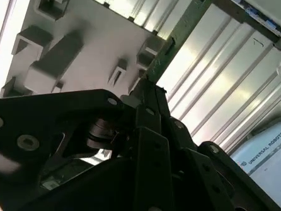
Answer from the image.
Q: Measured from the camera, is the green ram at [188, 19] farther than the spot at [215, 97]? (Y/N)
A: N
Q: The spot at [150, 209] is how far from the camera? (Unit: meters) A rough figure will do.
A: 0.07
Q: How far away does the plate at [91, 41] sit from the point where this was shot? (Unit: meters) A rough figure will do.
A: 0.37
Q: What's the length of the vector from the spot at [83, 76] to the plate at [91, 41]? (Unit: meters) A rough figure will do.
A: 0.06
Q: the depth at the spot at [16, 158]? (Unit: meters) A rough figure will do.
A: 0.07
